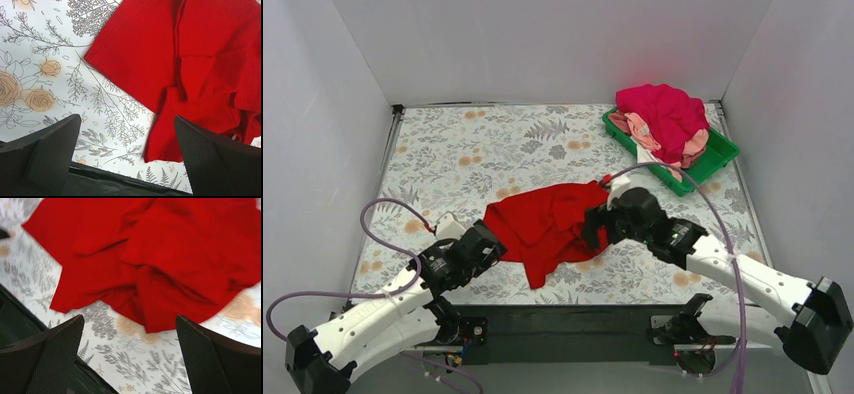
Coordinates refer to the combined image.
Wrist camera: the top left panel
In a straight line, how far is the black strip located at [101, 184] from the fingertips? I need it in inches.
6.3in

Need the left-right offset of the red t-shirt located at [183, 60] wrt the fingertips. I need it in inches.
right: 3.2in

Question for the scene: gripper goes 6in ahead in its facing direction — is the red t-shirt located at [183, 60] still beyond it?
no

